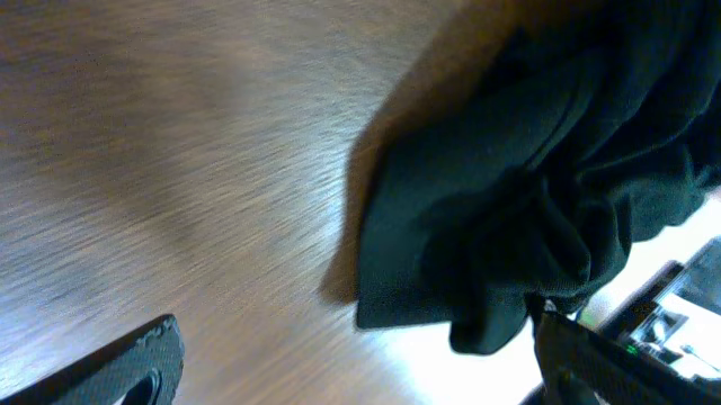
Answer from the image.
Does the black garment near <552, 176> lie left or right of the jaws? right
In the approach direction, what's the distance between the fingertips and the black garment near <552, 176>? 6.6 cm
